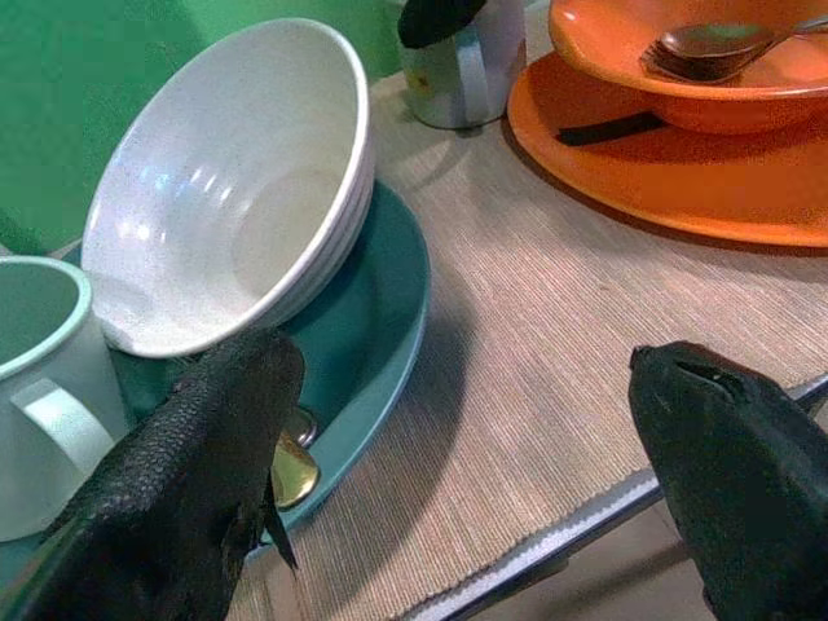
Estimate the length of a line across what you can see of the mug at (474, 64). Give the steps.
Actual size ~ 6.6 cm
Opposite edges: (403, 64), (524, 64)
Size in pixels = 524 - 403 = 121 px
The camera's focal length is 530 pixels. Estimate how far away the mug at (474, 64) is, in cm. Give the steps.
Distance = focal length * actual size / size in pixels = 530 * 6.6 / 121 = 28.9 cm
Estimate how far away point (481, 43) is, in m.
0.262
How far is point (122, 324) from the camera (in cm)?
20.9
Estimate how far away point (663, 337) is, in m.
0.191
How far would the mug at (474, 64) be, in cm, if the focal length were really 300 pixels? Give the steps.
Distance = focal length * actual size / size in pixels = 300 * 6.6 / 121 = 16.4 cm
